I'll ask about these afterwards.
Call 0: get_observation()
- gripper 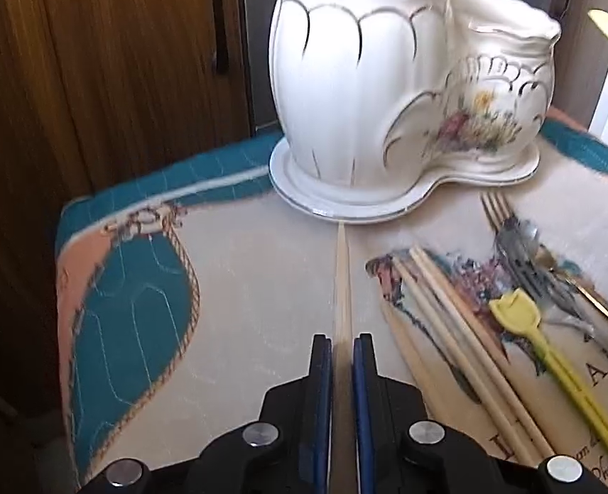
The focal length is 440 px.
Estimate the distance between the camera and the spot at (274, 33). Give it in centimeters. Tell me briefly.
Somewhere near 19.0 cm.
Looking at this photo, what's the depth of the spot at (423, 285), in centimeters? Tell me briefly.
22.4 cm.
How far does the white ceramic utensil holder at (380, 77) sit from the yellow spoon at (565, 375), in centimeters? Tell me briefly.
16.1 cm or so.
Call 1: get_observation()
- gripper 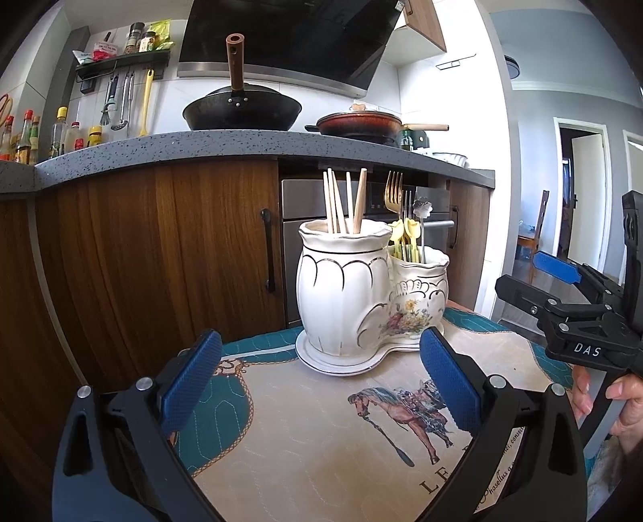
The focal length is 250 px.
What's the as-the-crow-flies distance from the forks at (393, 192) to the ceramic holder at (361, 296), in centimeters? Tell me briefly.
roughly 18.7 cm
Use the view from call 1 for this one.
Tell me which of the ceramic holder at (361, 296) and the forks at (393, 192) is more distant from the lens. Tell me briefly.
That's the forks.
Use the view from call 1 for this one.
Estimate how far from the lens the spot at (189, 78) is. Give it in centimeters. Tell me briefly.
About 67.4 cm from the camera.
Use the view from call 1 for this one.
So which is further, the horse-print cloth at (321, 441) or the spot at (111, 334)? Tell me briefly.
The spot at (111, 334) is more distant.
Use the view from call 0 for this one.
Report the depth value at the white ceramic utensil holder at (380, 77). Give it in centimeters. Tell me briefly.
17.4 cm.
